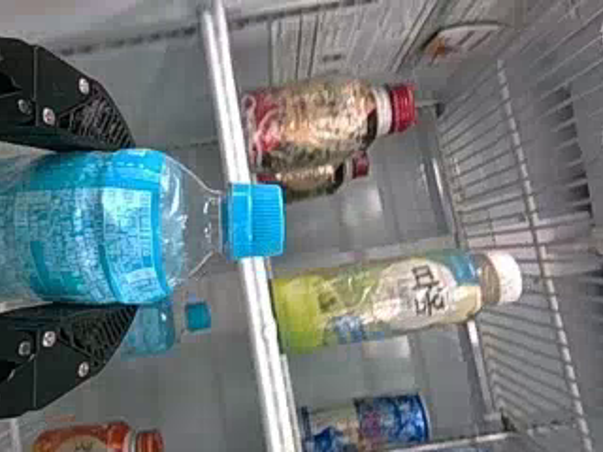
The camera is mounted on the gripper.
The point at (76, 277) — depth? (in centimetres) 14.6 centimetres
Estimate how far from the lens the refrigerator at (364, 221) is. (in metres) 0.626 metres
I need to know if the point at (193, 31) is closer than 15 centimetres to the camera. no
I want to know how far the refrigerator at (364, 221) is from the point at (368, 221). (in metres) 0.006 metres
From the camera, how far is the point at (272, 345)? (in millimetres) 247 millimetres
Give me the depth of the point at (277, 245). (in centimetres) 17.6 centimetres
